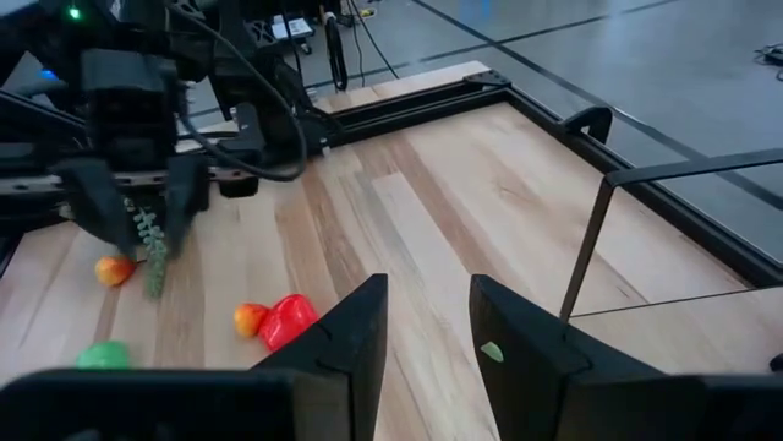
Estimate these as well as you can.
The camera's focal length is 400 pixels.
Input: left or right for the smaller orange-yellow fruit located at [115, 267]
Format: JSON
Output: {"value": "left"}
Input: Is the gap between the fingertips and the red toy fruit located at [291, 316] smaller than 4in? Format: JSON
Output: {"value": false}
Input: What is the projected distance from the fingertips to the smaller orange-yellow fruit located at [115, 267] along the approach direction? Answer in inches. Roughly is fine. Format: JSON
Output: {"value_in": 11}
